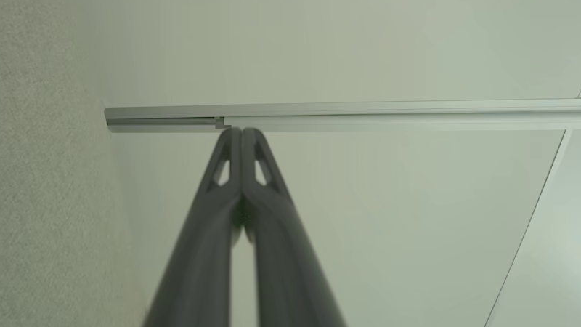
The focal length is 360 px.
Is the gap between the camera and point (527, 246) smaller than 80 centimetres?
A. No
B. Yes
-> A. No
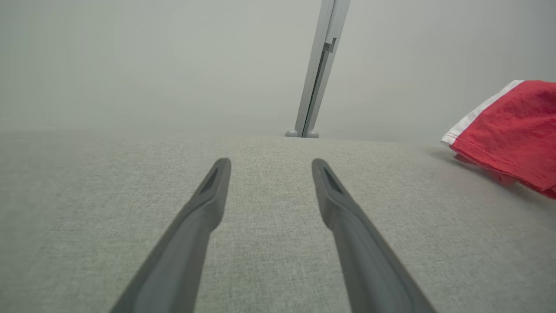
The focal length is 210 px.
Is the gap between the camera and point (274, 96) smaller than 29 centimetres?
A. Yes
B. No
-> B. No
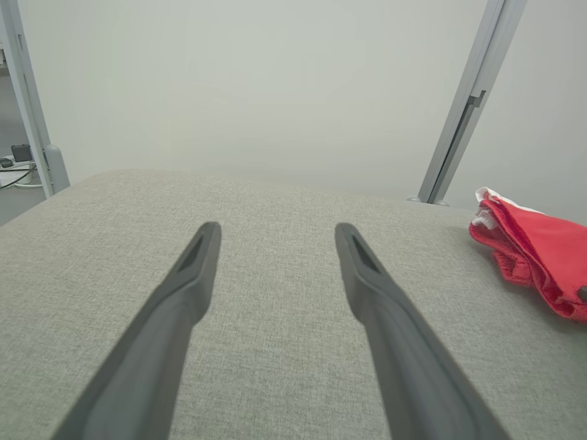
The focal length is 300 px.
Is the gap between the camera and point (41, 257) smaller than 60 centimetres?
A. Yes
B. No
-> A. Yes
